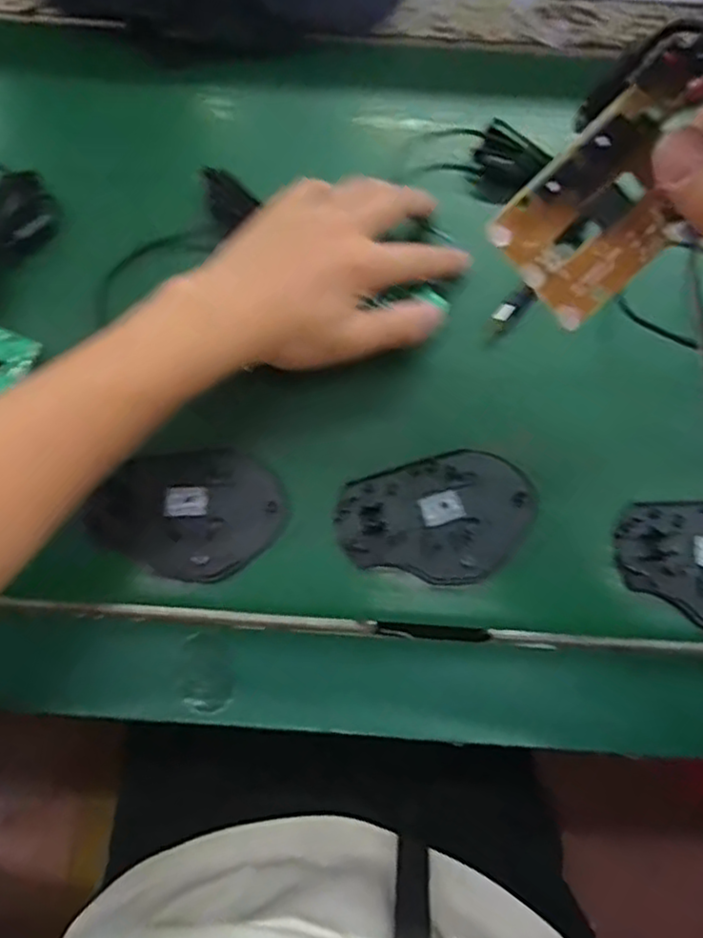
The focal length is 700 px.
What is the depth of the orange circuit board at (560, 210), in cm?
21.3
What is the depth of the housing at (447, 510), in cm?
39.9
